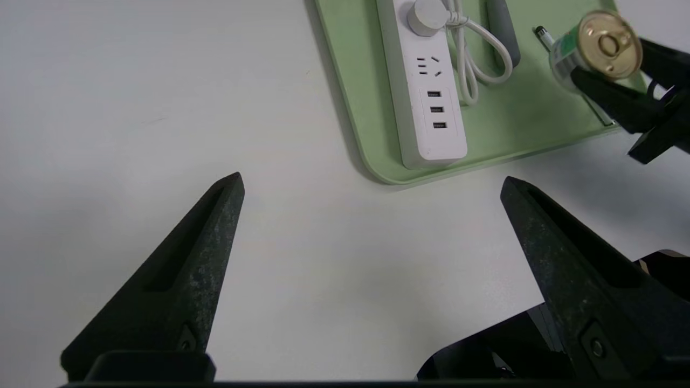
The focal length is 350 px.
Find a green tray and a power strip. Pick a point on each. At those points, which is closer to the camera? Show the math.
Green tray: at (530, 117), depth ≈ 36.2 cm
Power strip: at (418, 54), depth ≈ 29.5 cm
Compare the depths: 29.5 < 36.2
Closer to the camera: power strip
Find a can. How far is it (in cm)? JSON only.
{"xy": [600, 46], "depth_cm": 27.7}
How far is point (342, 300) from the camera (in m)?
0.273
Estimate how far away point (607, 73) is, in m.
0.276
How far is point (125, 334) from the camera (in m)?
0.066
